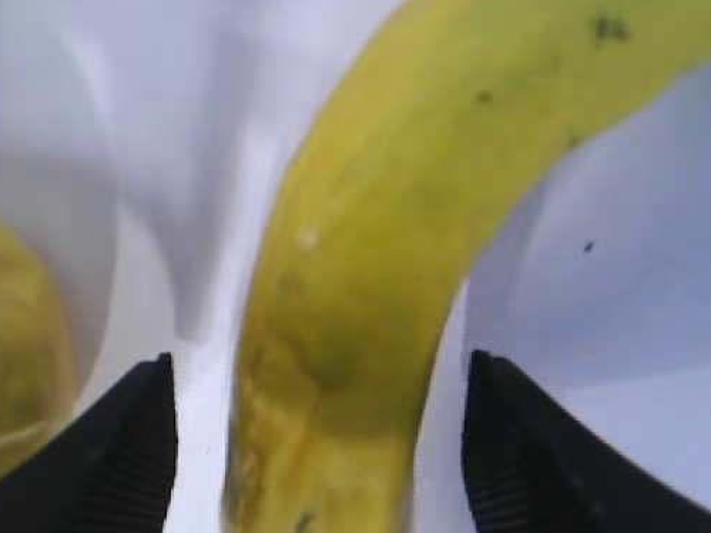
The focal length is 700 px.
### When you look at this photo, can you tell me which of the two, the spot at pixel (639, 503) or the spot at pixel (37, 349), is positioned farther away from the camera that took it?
The spot at pixel (37, 349).

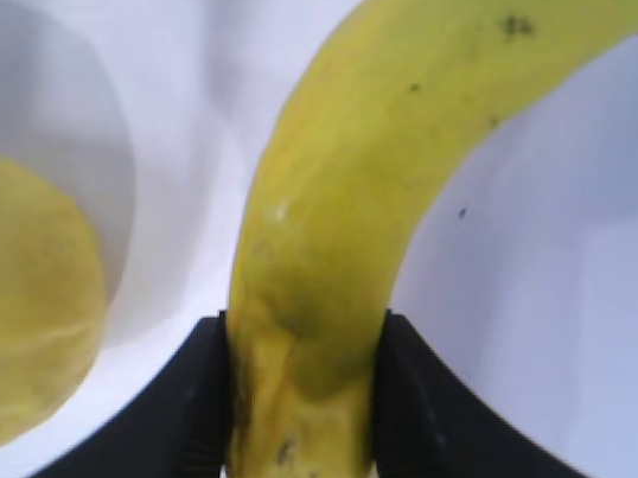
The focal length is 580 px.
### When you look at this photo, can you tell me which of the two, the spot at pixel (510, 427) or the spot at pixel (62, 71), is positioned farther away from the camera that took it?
The spot at pixel (62, 71).

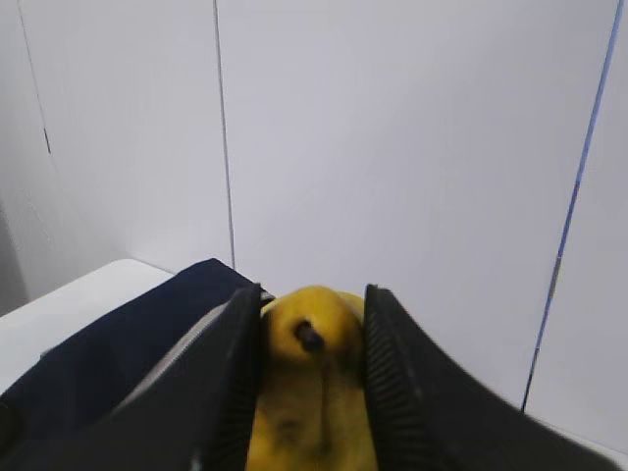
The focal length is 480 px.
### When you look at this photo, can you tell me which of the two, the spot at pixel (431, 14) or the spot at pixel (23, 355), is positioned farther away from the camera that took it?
The spot at pixel (23, 355).

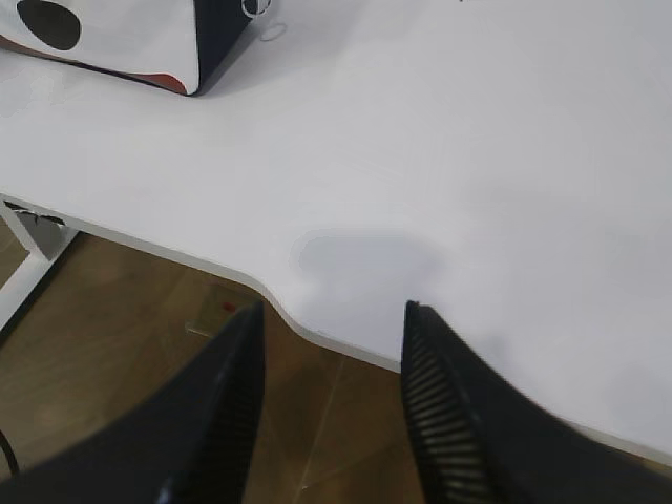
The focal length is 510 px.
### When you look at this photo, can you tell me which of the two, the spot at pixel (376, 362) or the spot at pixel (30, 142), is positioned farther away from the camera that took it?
The spot at pixel (30, 142).

